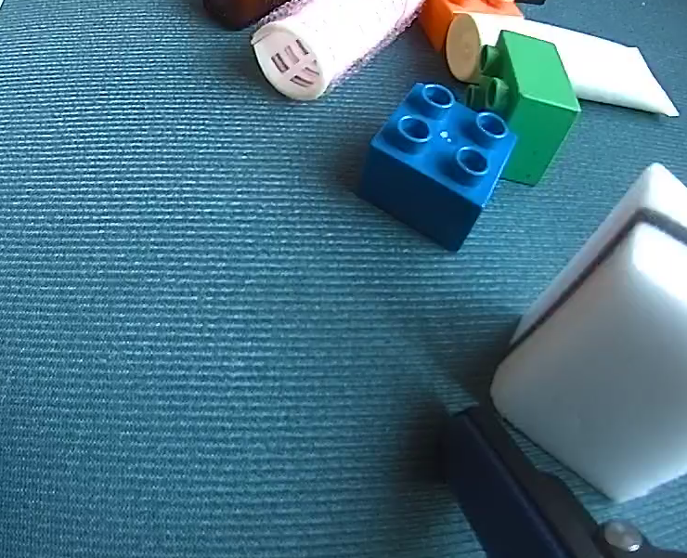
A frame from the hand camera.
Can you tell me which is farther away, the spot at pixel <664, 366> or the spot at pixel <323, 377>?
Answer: The spot at pixel <323, 377>.
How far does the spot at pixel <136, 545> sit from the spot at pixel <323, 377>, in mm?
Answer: 51 mm.
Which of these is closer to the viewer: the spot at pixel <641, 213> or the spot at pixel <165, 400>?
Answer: The spot at pixel <641, 213>.
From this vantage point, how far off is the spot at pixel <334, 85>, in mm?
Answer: 156 mm.
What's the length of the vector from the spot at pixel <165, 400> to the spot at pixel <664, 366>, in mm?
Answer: 94 mm.
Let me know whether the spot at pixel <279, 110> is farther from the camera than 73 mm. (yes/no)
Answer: Yes.
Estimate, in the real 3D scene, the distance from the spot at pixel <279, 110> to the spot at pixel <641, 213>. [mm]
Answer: 107 mm.
